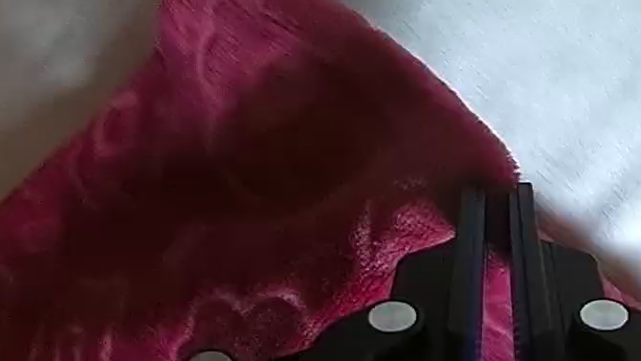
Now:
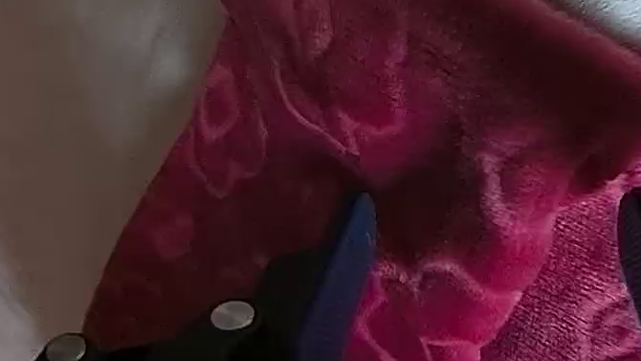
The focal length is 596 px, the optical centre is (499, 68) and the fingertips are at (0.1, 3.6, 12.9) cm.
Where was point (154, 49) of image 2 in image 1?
[55, 49]
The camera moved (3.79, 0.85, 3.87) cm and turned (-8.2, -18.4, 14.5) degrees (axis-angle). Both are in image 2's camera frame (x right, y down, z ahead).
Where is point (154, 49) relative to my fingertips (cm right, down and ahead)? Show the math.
Match in image 1: (55, 49)
Lens distortion: too large to triangulate
Depth by eye: about 29.6 cm
Right of the camera: about -19.5 cm
Down from the camera: about -1.1 cm
From the fingertips = (right, down, depth) - fingertips = (-19.5, -1.1, 29.6) - (0.1, 3.6, 12.9) = (-19.6, -4.7, 16.7) cm
Is that point where the fingertips would close? no
